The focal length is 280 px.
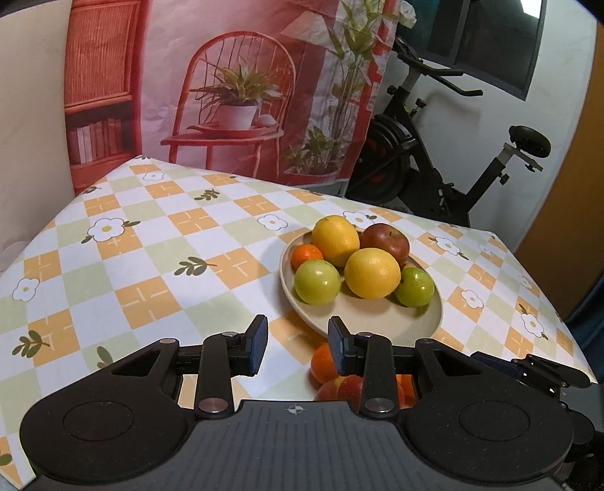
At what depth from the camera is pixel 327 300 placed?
27.9cm

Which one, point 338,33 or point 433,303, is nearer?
point 433,303

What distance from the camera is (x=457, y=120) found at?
1.206 meters

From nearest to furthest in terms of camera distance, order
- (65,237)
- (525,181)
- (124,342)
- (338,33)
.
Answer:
1. (124,342)
2. (65,237)
3. (338,33)
4. (525,181)

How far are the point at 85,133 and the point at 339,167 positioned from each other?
1.085 m

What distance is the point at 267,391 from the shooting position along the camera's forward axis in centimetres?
21.0

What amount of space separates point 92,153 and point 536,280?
138.8 centimetres

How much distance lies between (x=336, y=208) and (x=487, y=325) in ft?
1.039

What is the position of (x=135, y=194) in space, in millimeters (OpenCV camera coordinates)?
(-259, -98, 395)

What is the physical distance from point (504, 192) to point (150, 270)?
1539mm

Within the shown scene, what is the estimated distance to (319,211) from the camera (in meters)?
0.469

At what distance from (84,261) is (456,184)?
1.593 metres

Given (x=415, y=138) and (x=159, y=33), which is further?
(x=415, y=138)

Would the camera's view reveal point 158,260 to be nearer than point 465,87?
Yes

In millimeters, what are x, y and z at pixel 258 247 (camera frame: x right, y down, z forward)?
(-48, -10, 355)

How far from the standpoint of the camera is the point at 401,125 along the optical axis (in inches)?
47.73

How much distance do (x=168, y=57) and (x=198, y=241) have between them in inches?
22.92

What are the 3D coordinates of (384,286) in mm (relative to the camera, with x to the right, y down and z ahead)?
(92, 32, 286)

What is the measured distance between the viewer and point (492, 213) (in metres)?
1.226

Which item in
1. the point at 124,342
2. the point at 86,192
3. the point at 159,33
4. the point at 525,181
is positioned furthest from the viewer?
the point at 525,181

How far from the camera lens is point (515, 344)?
0.295 meters

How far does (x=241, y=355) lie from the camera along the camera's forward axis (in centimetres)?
10.0

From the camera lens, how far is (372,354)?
0.089 metres
